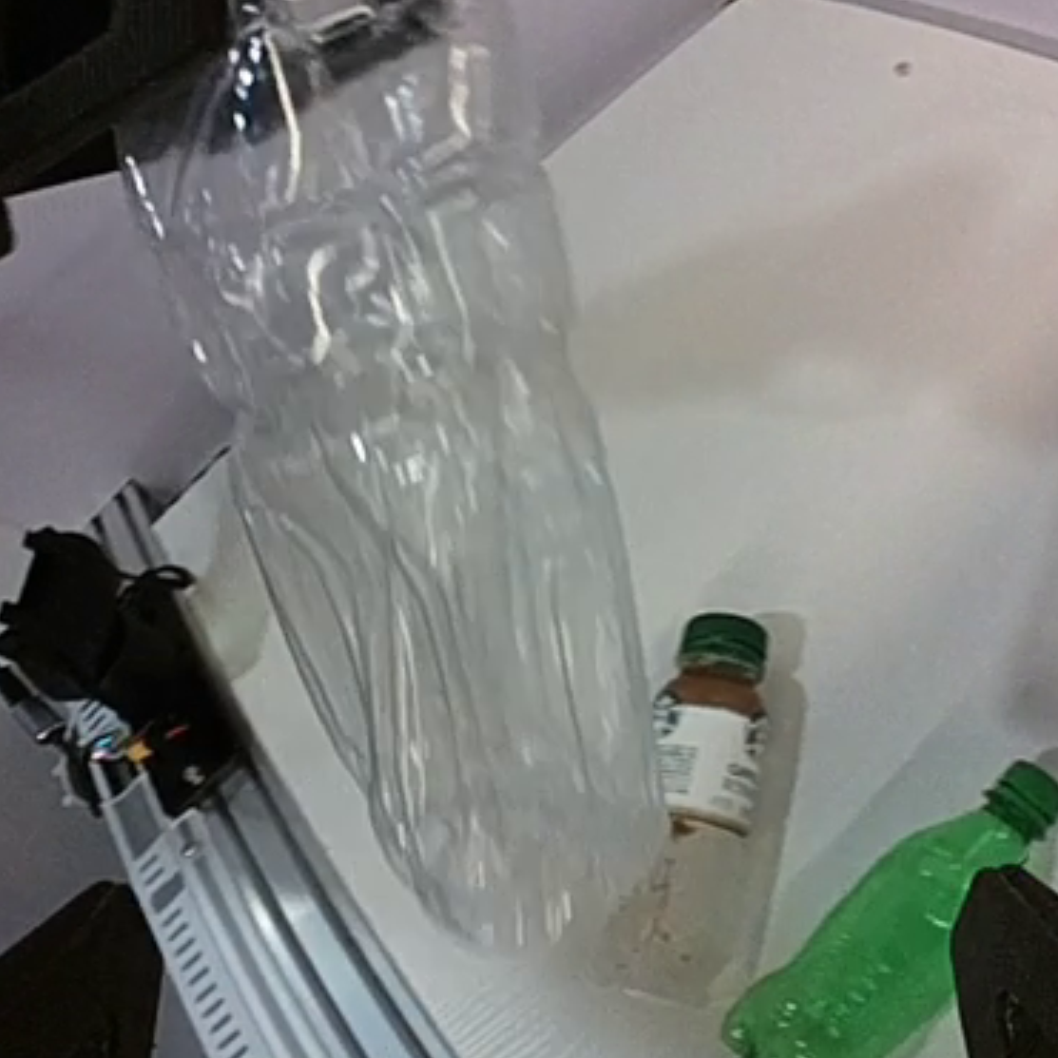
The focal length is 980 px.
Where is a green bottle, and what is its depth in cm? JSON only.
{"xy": [814, 1033], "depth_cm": 29.9}
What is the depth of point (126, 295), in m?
0.699
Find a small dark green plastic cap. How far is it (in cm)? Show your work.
Position in the image: (720, 637)
Endpoints: (682, 634), (766, 651)
Apparent span = √((766 − 682)² + (651 − 634)²) = 86 px
Actual span ≈ 3.9 cm
Depth = focal length × actual span ÷ apparent span = 980 × 3.9 ÷ 86 = 44.4 cm
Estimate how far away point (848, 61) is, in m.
0.678
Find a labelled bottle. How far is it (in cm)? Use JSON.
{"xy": [674, 936], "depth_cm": 34.7}
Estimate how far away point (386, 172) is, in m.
0.121
